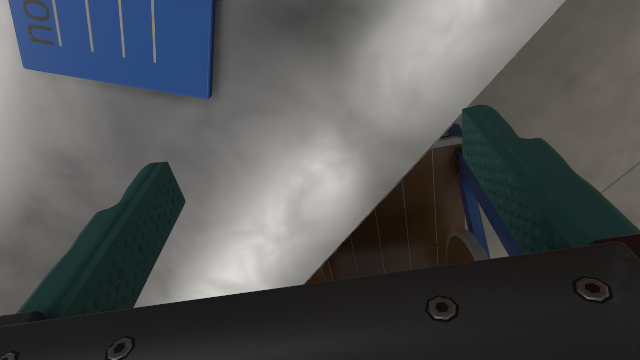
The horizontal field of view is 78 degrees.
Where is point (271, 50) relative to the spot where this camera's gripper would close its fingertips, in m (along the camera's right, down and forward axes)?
(-0.027, -0.069, 0.084)

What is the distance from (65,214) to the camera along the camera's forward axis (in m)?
0.303

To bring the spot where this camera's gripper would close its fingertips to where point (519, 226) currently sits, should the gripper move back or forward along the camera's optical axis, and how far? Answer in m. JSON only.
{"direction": "back", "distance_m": 0.047}

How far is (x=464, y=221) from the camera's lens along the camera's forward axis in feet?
3.903

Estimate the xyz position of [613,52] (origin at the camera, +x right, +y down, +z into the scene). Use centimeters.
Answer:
(79.2, -34.4, 107.2)

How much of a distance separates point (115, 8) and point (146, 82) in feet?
0.138

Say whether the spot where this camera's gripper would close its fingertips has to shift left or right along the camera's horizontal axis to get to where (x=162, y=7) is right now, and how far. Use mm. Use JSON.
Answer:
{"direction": "left", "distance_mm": 84}

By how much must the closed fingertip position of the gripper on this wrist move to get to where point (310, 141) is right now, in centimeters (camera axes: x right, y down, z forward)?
(-0.4, -1.8, 11.7)

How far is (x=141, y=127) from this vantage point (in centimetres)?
26.4

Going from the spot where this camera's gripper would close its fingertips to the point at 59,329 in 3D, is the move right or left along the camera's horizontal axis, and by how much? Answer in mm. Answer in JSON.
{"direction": "left", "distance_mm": 43}

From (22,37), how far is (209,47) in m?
0.105

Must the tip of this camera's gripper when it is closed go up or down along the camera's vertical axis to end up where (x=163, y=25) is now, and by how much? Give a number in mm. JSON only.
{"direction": "up", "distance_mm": 78}

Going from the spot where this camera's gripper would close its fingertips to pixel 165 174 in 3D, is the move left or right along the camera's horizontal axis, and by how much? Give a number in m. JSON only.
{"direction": "left", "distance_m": 0.056}

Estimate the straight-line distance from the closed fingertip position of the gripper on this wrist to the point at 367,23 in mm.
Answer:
115

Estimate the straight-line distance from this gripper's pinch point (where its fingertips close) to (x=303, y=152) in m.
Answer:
0.122

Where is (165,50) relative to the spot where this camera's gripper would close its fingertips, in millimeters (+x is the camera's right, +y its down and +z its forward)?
(-87, -66, 77)

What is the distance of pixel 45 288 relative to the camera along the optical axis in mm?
100

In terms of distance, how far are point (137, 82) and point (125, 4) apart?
0.143 ft

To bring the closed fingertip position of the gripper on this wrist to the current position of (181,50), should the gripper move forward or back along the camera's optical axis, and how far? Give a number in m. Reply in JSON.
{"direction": "forward", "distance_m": 0.077}

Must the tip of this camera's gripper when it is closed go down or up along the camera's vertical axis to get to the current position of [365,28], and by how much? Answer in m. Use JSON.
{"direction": "up", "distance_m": 0.079}
